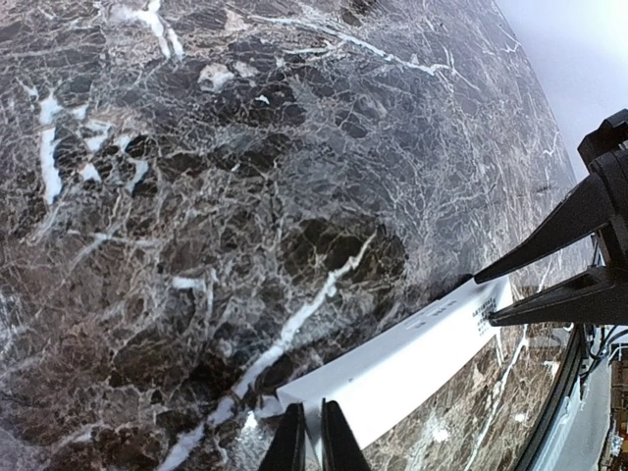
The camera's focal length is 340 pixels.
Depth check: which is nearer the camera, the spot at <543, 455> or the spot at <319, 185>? The spot at <319, 185>.
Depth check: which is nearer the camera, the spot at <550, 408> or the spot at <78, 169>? The spot at <78, 169>.
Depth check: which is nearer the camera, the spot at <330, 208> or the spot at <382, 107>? The spot at <330, 208>.
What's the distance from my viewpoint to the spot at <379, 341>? Approximately 13.3cm.
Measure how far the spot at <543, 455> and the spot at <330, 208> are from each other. Approximately 35.3cm.
